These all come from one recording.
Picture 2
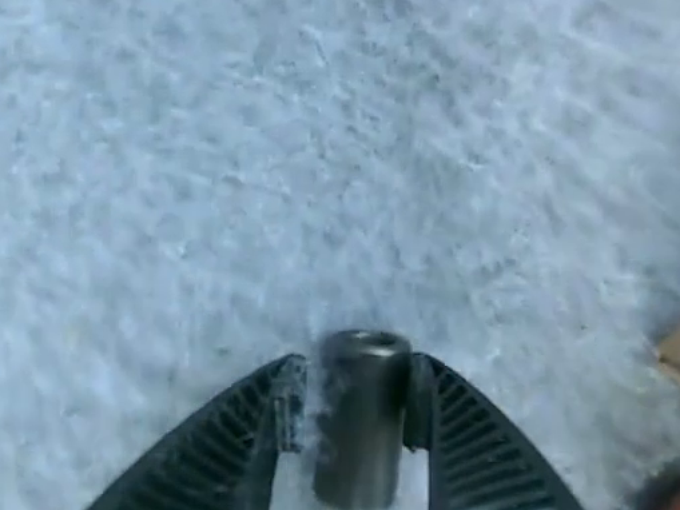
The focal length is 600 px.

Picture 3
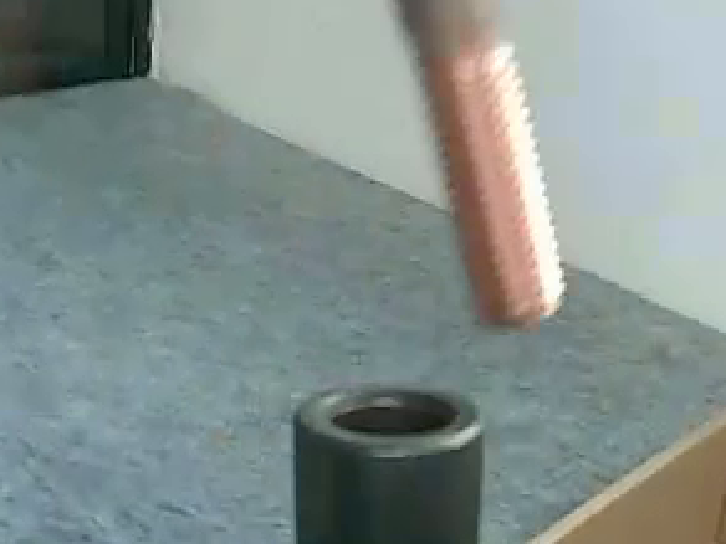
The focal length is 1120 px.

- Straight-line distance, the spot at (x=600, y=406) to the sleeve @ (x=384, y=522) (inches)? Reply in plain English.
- The spot at (x=600, y=406) and the sleeve @ (x=384, y=522) sit about 13.9 in from each other.
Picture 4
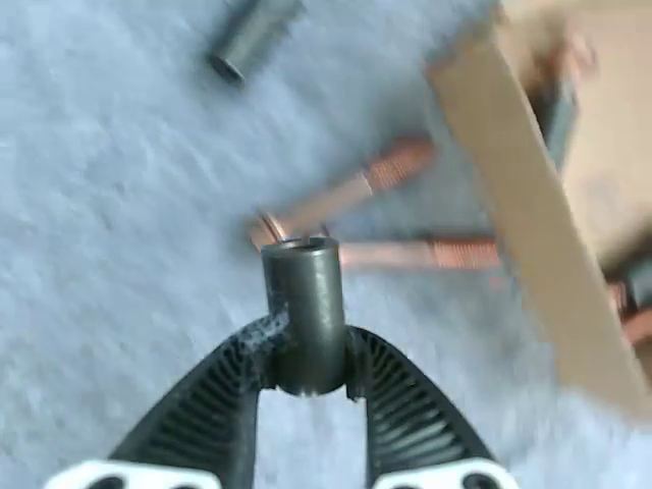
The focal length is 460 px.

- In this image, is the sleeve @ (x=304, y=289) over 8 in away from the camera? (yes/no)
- No
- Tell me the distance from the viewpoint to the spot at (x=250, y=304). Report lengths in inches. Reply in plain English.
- Measured from the camera, the spot at (x=250, y=304) is 6.5 in away.
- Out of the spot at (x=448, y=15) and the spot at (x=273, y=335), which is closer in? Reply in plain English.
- Between the spot at (x=273, y=335) and the spot at (x=448, y=15), the nearer to the camera turns out to be the spot at (x=273, y=335).
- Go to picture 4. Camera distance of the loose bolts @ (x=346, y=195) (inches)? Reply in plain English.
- The depth of the loose bolts @ (x=346, y=195) is 6.4 in.
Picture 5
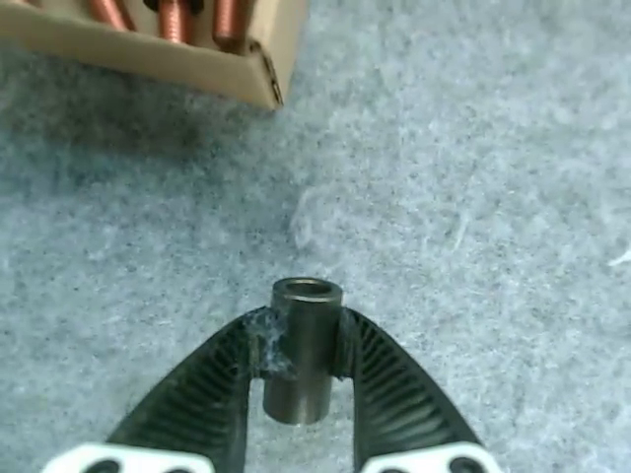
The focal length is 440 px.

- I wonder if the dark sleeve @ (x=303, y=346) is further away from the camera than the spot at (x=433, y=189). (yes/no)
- No
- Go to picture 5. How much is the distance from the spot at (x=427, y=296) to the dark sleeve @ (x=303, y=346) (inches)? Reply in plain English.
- The vector from the spot at (x=427, y=296) to the dark sleeve @ (x=303, y=346) has a length of 2.4 in.
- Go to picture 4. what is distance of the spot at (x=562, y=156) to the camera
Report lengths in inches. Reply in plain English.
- The camera is separated from the spot at (x=562, y=156) by 6.6 in.
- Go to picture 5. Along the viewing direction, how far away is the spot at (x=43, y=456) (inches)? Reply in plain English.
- Relative to the camera, the spot at (x=43, y=456) sits at a depth of 6.1 in.
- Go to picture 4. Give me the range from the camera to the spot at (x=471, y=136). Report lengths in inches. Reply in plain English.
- The camera sees the spot at (x=471, y=136) at a depth of 6.5 in.
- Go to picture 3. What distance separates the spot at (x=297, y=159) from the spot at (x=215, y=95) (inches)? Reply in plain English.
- The actual distance between the spot at (x=297, y=159) and the spot at (x=215, y=95) is close to 4.3 in.
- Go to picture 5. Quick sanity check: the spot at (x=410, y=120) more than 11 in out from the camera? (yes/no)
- No
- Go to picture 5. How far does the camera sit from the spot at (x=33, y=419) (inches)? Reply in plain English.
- As far as I can tell, the spot at (x=33, y=419) is 6.0 in from the camera.
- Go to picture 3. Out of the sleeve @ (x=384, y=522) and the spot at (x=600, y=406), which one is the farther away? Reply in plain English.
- Out of the sleeve @ (x=384, y=522) and the spot at (x=600, y=406), the one further from the camera is the spot at (x=600, y=406).
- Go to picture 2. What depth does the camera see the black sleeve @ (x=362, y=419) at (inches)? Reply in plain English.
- Seen from the camera, the black sleeve @ (x=362, y=419) lies at a depth of 4.6 in.
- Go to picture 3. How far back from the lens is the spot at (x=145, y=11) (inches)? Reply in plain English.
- The distance between the lens and the spot at (x=145, y=11) is 30.8 in.
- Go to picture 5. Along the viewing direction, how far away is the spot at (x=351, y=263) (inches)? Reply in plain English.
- The z-distance from the camera to the spot at (x=351, y=263) is 6.0 in.
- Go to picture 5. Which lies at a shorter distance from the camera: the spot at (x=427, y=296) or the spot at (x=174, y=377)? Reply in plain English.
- Weighing the spot at (x=427, y=296) against the spot at (x=174, y=377) for camera distance, the nearer is the spot at (x=174, y=377).
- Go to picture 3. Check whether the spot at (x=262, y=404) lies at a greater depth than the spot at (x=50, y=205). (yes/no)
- No
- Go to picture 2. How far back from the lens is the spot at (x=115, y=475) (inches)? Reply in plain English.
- Relative to the camera, the spot at (x=115, y=475) sits at a depth of 5.4 in.
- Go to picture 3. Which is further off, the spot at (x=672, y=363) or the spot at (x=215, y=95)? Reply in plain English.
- Of the spot at (x=672, y=363) and the spot at (x=215, y=95), the one sitting further away is the spot at (x=215, y=95).
